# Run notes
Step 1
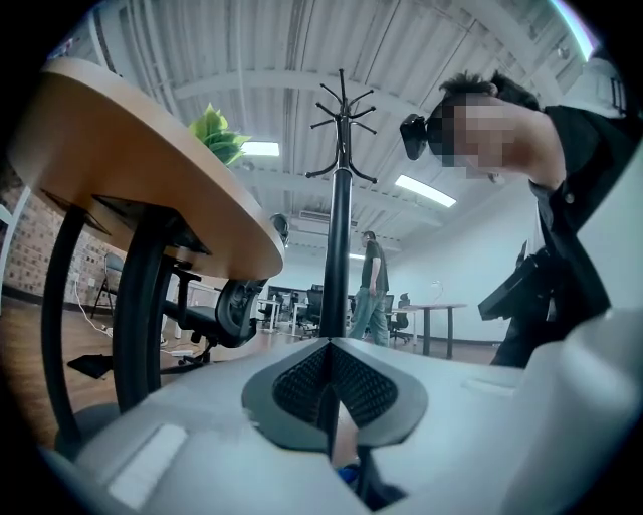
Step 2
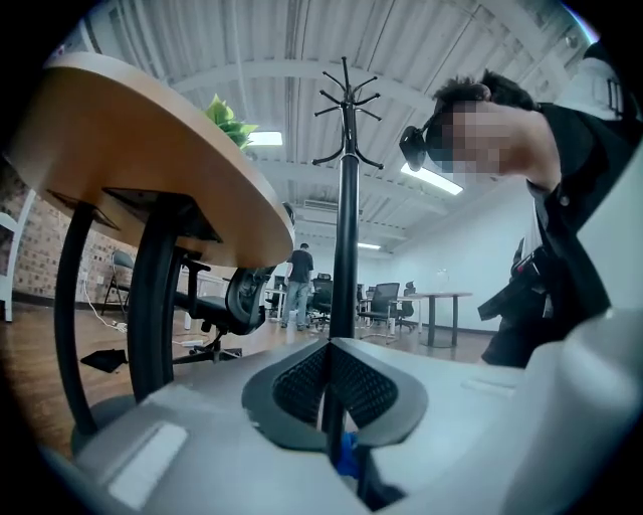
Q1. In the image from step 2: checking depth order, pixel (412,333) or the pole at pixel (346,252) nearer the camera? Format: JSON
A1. {"result": "pole at pixel (346,252)"}

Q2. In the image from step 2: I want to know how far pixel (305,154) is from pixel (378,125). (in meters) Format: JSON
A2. {"result_m": 1.28}

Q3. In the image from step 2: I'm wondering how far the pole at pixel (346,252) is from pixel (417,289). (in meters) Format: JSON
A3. {"result_m": 4.35}

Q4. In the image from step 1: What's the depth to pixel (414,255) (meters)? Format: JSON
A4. {"result_m": 4.02}

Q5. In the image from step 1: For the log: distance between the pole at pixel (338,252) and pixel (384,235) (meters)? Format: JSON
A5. {"result_m": 4.64}

